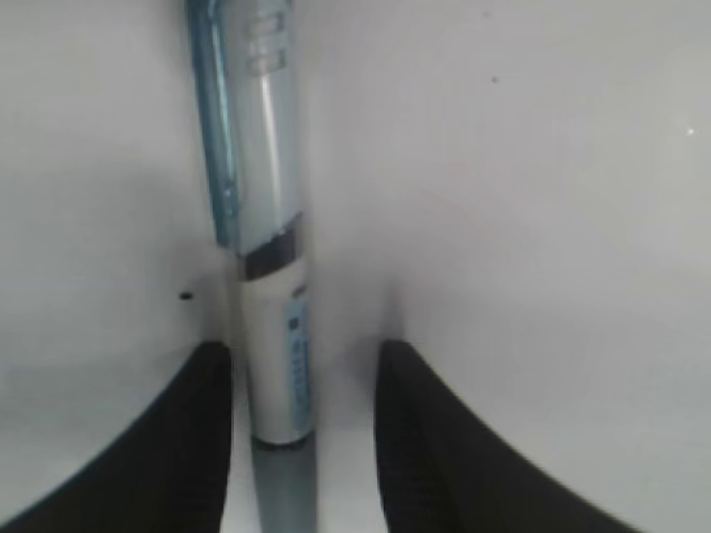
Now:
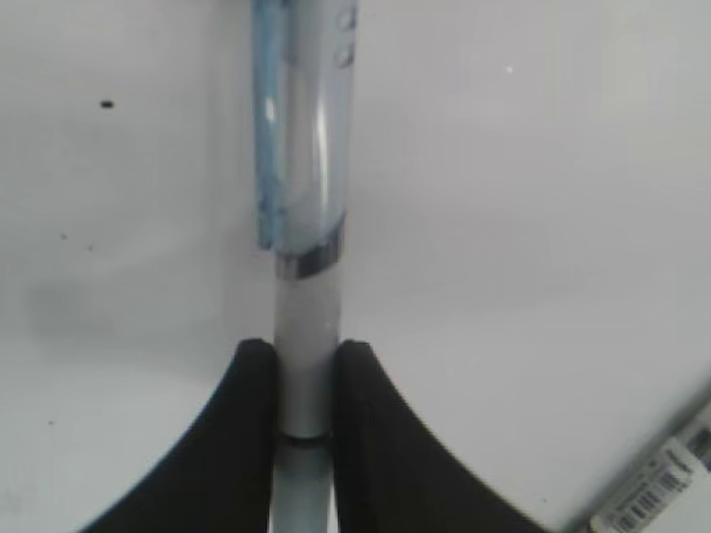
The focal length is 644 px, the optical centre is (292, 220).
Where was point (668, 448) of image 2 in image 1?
out of view
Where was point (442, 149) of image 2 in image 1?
[529, 340]
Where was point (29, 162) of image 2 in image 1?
[106, 351]
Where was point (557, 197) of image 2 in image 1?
[653, 390]
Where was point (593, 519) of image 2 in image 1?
out of view
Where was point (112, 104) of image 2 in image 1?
[192, 297]
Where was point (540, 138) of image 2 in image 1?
[634, 331]
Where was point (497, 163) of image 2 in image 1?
[588, 355]
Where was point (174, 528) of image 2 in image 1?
on the gripper
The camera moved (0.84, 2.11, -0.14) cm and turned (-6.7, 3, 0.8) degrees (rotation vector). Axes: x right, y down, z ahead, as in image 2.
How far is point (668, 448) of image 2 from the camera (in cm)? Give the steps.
Match in image 1: out of view, so can't triangulate
Estimated depth ≈ 16.2 cm
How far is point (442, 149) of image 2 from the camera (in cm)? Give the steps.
Match in image 1: (529, 340)
Lens distortion: small
Without the rotation = (529, 340) rotated by (6.7, -3, -0.8) degrees = (489, 259)
Disparity in y = 259 − 149 = 110 px
Pixels from centre = 259 − 220 = 39 px
Depth = (focal length × move down − pixels from centre × move ahead) / disparity = (644 × 2.11 − 39 × (-0.14)) / 110 = (1358.84 − (-5.46)) / 110 = 1364.3 / 110 = 12.4 cm
